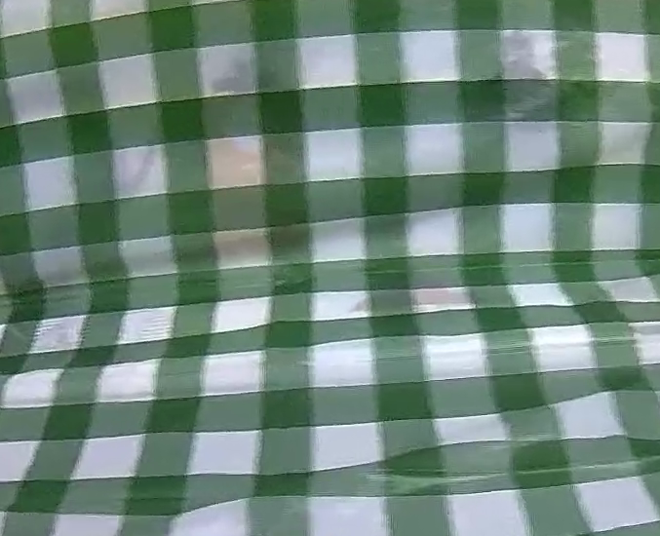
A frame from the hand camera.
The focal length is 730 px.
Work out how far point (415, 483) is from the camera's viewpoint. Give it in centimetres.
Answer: Approximately 32 cm
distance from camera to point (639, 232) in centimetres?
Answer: Approximately 47 cm
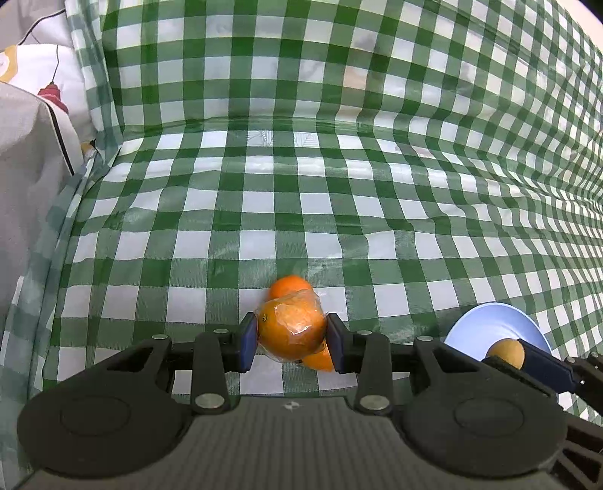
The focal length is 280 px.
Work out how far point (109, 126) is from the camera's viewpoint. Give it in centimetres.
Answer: Approximately 27 cm
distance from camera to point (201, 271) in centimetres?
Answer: Approximately 24 cm
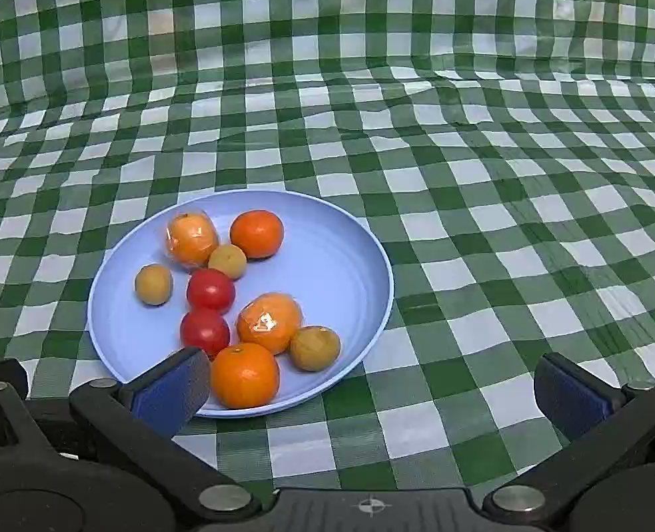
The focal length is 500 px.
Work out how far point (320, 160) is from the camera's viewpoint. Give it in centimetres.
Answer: Approximately 46 cm
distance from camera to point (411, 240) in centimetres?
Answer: Approximately 39 cm
